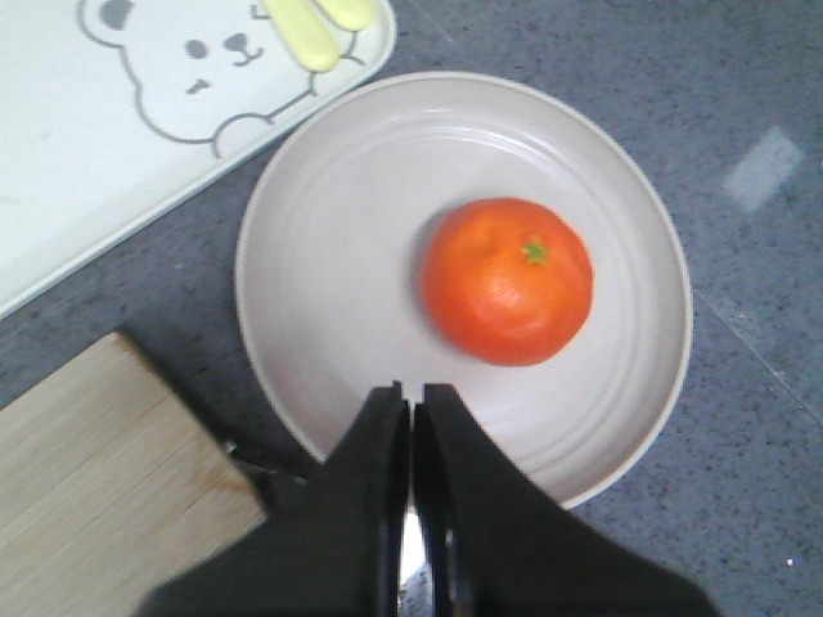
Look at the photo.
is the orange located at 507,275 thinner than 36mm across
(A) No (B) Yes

(A)

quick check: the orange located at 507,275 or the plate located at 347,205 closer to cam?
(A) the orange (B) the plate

(A)

